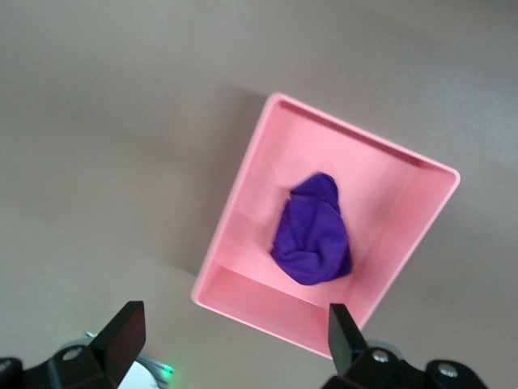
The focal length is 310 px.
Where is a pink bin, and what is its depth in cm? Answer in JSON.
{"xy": [394, 190], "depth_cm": 47.6}
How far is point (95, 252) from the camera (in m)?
0.583
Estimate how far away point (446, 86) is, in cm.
42.3
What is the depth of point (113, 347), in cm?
11.8
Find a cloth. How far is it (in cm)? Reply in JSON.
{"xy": [312, 250], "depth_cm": 46.7}
